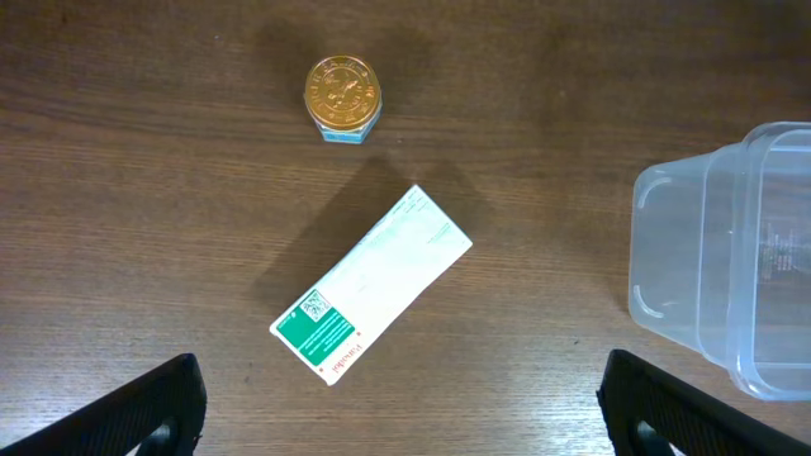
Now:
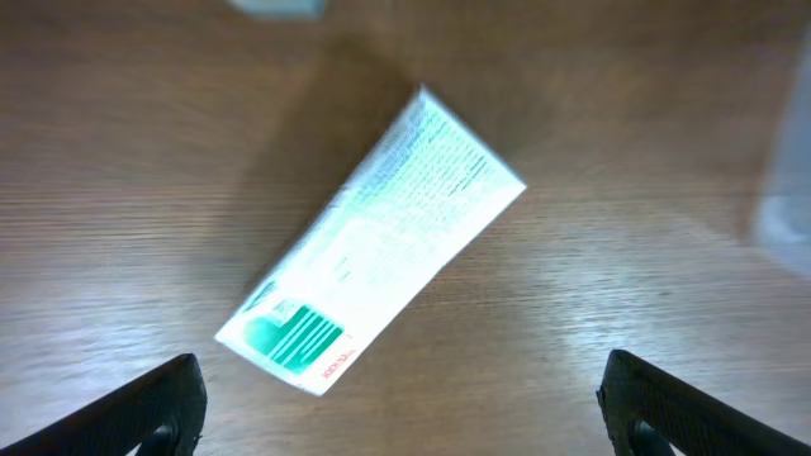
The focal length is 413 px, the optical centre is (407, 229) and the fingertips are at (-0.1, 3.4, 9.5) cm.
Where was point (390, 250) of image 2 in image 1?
[390, 275]
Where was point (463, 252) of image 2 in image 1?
[434, 293]
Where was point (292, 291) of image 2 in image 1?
[326, 297]
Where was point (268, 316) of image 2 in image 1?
[307, 313]
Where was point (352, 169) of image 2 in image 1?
[372, 226]
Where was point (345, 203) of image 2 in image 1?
[366, 242]
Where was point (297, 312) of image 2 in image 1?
[327, 312]
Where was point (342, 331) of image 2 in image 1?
[354, 329]
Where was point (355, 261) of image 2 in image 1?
[369, 278]
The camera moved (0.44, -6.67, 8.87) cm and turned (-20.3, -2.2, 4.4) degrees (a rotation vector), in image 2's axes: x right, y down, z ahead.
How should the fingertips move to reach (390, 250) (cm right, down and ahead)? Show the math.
Match in image 1: (390, 275)
Lens distortion: small
With the camera's turn undone = (390, 275) rotated by (20.3, 2.2, -4.4) degrees = (404, 127)
Disparity in y = 127 - 250 = -123 px
Pixels from centre = 127 - 229 = -102 px
Depth = (focal length * move down - pixels from centre * move ahead) / disparity = (413 * (-6.67) - (-102) * 8.87) / (-123) = (-2754.71 - (-904.74)) / (-123) = -1849.97 / (-123) = 15.0 cm
Right of the camera = (x - centre x) * depth / focal length = (390 - 407) * 15.0 / 413 = -0.6 cm
Down from the camera = (y - centre y) * depth / focal length = (250 - 229) * 15.0 / 413 = 0.8 cm
From the fingertips = (right, down, depth) - fingertips = (-0.6, 0.8, 15.0) - (-0.1, 3.4, 9.5) = (-0.5, -2.6, 5.5) cm
Between the fingers? no
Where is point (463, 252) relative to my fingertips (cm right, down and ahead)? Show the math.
Match in image 1: (434, 293)
Lens distortion: small
With the camera's turn undone = (434, 293) rotated by (20.3, 2.2, -4.4) degrees = (450, 142)
Disparity in y = 142 - 252 = -110 px
Pixels from centre = 142 - 229 = -87 px
Depth = (focal length * move down - pixels from centre * move ahead) / disparity = (413 * (-6.67) - (-87) * 8.87) / (-110) = (-2754.71 - (-771.69)) / (-110) = -1983.02 / (-110) = 18.0 cm
Right of the camera = (x - centre x) * depth / focal length = (463 - 407) * 18.0 / 413 = 2.4 cm
Down from the camera = (y - centre y) * depth / focal length = (252 - 229) * 18.0 / 413 = 1.0 cm
From the fingertips = (right, down, depth) - fingertips = (2.4, 1.0, 18.0) - (-0.1, 3.4, 9.5) = (2.5, -2.4, 8.5) cm
Between the fingers? no
